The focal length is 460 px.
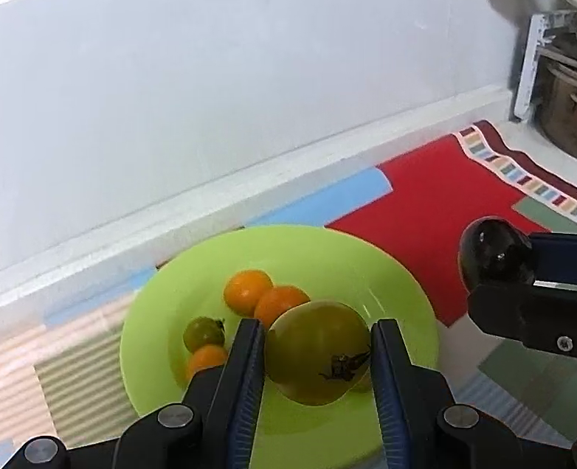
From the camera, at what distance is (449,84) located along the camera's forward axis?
1.617ft

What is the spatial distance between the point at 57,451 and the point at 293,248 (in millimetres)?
310

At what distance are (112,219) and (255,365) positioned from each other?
0.27 m

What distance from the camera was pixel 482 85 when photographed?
1.754 ft

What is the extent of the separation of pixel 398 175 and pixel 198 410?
0.41m

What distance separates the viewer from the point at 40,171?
0.916 ft

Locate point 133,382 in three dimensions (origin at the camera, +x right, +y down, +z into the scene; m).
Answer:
(-0.101, 0.096, 0.270)

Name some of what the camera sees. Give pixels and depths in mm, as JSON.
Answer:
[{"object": "greenish-yellow tomato", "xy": [319, 351], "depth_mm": 108}]

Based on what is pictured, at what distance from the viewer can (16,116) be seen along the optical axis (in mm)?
249

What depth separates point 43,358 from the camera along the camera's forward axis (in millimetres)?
299

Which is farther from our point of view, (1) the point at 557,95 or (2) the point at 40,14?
(1) the point at 557,95

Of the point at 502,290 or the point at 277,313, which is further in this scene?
the point at 277,313

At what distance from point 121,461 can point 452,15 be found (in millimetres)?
504

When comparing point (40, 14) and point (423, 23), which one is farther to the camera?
point (423, 23)

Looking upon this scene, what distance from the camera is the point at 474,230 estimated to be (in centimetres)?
14.1

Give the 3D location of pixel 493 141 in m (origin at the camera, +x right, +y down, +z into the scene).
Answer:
(0.254, -0.114, 0.515)

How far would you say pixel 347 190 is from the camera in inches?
17.06

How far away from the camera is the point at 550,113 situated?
52.2 cm
